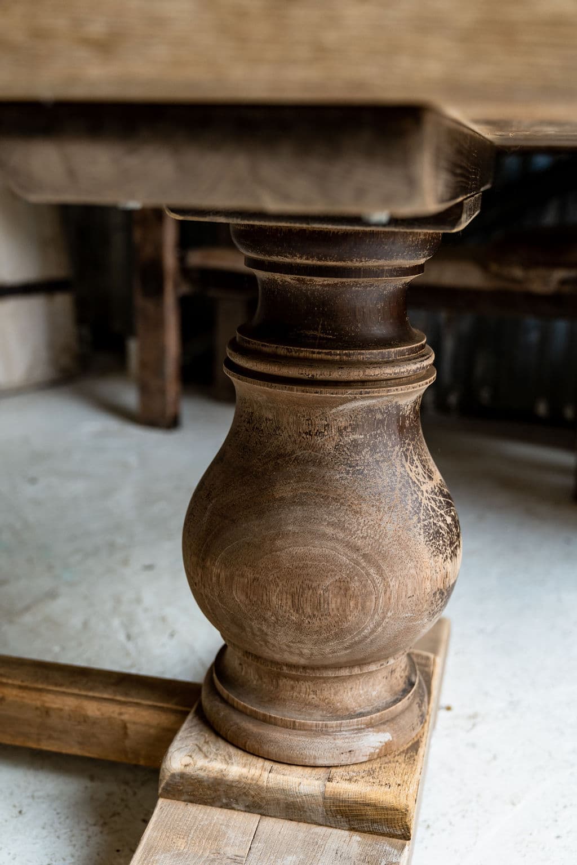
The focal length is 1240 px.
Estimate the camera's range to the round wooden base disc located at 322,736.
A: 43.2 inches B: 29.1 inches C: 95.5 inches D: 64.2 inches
A
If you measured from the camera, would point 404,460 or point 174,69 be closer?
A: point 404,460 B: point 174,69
B
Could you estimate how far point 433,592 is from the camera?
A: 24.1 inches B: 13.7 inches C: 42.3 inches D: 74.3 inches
C
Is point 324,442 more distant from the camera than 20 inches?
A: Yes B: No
A
